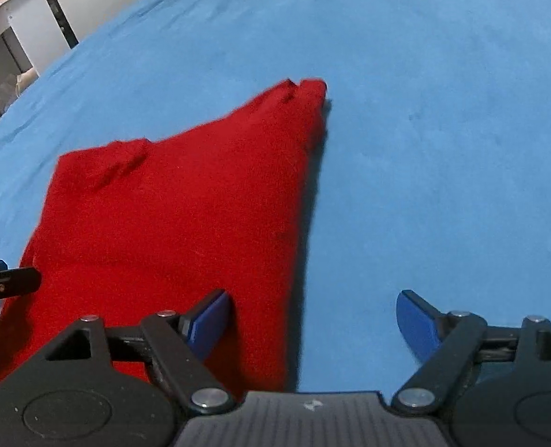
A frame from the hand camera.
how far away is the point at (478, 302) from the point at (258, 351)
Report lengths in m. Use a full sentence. The point at (258, 351) and the point at (478, 302) sit about 0.108 metres from each other.
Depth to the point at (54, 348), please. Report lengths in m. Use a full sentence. The distance from the camera to the point at (54, 348) is 0.074 metres.
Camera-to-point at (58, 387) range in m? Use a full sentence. From the lens, the point at (58, 387) is about 0.057 metres away.
